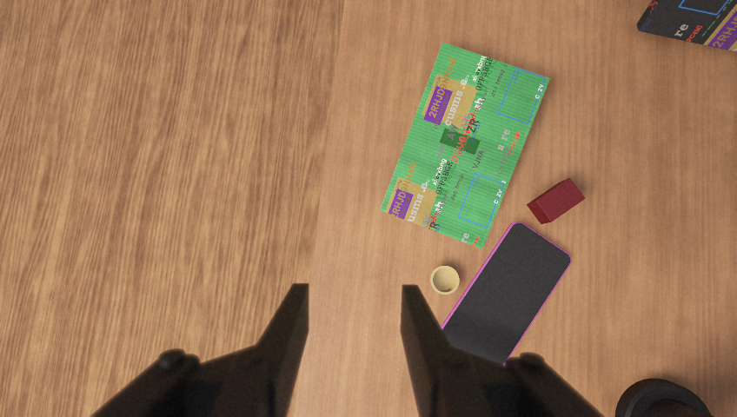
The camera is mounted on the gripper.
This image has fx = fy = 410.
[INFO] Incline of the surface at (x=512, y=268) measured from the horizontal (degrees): 0
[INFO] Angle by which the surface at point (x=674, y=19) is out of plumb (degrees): 30
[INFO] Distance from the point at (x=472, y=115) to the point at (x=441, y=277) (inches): 7
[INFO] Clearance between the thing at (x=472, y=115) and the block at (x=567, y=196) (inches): 1
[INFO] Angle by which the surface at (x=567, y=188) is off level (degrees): 0
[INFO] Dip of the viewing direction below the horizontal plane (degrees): 82
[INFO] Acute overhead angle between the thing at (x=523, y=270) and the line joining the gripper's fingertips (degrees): 55
